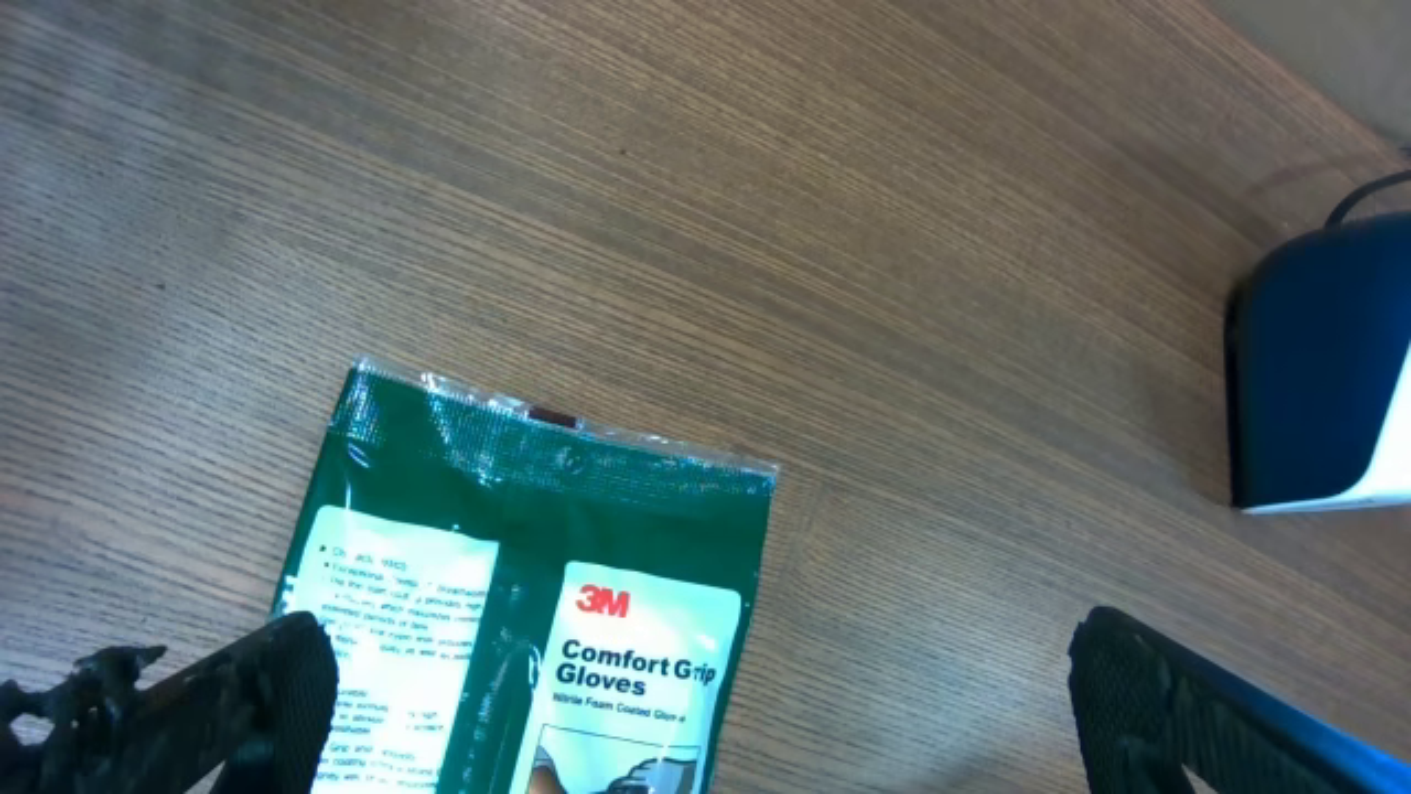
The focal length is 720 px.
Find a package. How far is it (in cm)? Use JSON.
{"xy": [521, 565], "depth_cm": 21.1}
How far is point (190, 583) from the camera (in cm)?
19.4
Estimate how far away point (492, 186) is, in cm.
23.1
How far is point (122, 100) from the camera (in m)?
0.201
